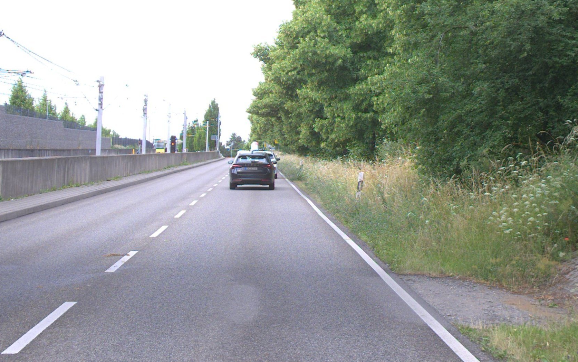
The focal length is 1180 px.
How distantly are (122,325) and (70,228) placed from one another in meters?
12.5

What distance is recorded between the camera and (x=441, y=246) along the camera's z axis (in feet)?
57.4

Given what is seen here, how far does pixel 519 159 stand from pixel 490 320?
33.9ft

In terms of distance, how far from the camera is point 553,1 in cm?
1922

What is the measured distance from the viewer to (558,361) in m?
8.48

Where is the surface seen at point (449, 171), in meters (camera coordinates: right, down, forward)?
(2.98, -0.17, 21.95)

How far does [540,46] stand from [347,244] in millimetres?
4628

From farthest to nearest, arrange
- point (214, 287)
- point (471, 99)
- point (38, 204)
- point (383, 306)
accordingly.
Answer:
point (38, 204)
point (471, 99)
point (214, 287)
point (383, 306)

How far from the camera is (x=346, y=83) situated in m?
40.3

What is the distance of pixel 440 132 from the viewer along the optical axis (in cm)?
2301

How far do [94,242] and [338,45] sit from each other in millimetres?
21072

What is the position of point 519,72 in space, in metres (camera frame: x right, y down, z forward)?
(4.33, -2.02, 22.27)

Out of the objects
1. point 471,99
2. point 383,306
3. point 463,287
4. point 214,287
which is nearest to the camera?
point 383,306

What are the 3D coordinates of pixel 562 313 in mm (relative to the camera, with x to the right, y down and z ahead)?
(2864, 1374, 12454)

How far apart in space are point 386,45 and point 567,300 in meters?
27.5

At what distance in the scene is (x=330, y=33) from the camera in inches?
1559

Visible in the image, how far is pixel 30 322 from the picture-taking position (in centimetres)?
1046

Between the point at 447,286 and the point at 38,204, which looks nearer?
the point at 447,286

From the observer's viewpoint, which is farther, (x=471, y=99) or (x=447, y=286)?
(x=471, y=99)

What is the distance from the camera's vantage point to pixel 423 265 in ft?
49.9

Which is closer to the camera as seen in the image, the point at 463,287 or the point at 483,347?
the point at 483,347

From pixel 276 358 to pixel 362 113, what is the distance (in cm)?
3039

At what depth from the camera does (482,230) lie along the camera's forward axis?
648 inches
